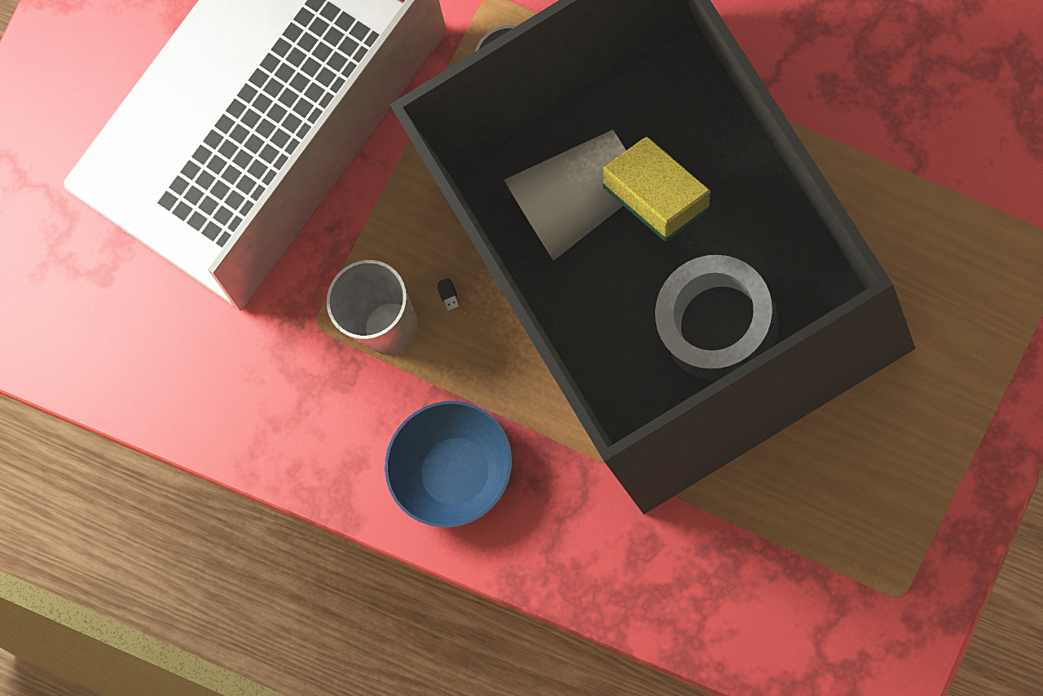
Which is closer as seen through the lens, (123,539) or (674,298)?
(674,298)

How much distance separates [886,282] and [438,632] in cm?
119.3

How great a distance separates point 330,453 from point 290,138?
1.056ft

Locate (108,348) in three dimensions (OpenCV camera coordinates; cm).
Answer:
(-40.6, 0.0, 361.2)

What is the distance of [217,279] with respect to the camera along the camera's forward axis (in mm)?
3410

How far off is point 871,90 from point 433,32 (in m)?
0.428

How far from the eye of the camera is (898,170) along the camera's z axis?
137.87 inches

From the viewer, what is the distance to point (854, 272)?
3481 mm

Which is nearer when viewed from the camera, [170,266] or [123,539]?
[170,266]

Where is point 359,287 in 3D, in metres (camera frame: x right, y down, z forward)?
(-0.155, -0.058, 3.512)

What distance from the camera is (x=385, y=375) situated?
3549 mm

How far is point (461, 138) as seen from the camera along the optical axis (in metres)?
3.513

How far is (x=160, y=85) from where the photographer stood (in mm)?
3661

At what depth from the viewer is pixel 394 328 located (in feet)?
11.340

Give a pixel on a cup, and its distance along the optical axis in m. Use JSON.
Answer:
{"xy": [372, 307], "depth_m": 3.557}

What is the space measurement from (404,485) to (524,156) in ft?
1.137

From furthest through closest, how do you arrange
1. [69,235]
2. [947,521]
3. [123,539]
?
[123,539] > [69,235] > [947,521]

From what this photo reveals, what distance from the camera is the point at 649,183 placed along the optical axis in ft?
11.231
